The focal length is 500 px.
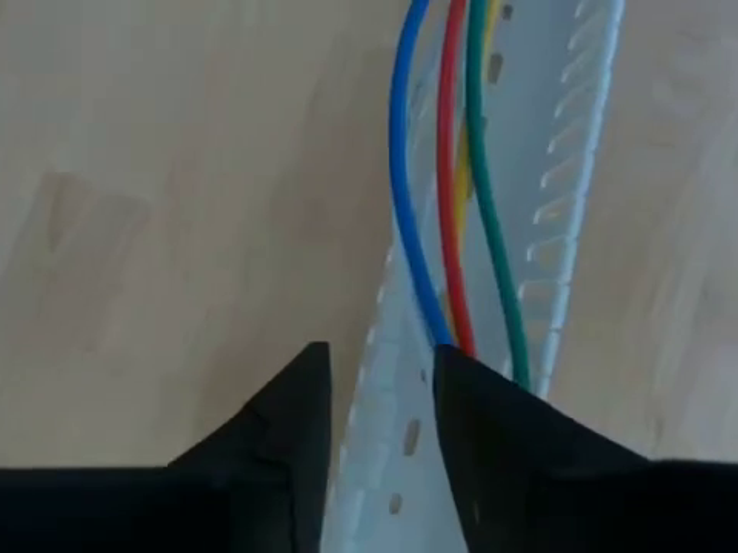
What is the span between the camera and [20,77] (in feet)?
0.612

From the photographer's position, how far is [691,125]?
0.747 ft

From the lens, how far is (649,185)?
0.222 meters

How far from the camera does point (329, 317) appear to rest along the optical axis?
19.8 centimetres

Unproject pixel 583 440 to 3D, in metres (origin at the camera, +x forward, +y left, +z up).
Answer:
(0.066, -0.027, -0.021)

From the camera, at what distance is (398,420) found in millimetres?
193

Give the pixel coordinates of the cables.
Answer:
(446,183)

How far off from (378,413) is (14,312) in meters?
0.146

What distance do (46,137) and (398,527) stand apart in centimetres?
20.3

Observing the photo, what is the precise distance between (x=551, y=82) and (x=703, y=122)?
7.5cm

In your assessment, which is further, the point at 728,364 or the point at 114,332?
the point at 728,364

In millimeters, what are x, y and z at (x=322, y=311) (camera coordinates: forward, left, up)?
(198, 19, -14)

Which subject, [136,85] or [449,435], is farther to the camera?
[136,85]

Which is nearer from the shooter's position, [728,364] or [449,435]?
[449,435]

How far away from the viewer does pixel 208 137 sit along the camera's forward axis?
0.645ft

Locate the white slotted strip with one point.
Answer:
[558, 200]

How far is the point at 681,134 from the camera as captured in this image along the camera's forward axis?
22.7 centimetres

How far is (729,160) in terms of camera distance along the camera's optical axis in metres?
0.229

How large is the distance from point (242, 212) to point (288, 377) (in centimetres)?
12.7
